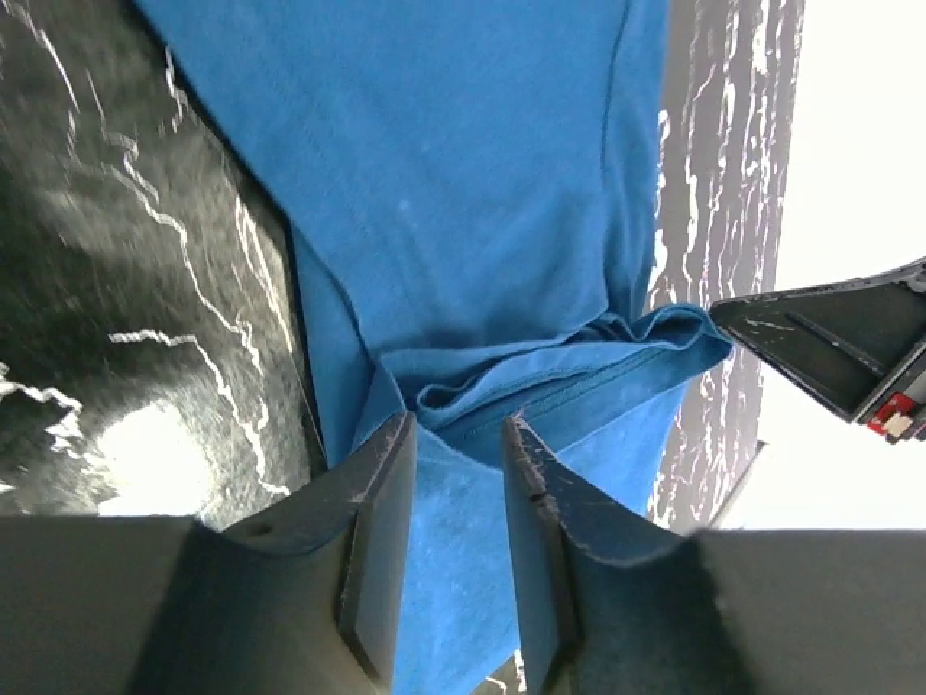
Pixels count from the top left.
Prompt: Give the straight-line distance between the blue cloth at <455, 152> and the tool tip.
Response: Looks like 0.101 meters.

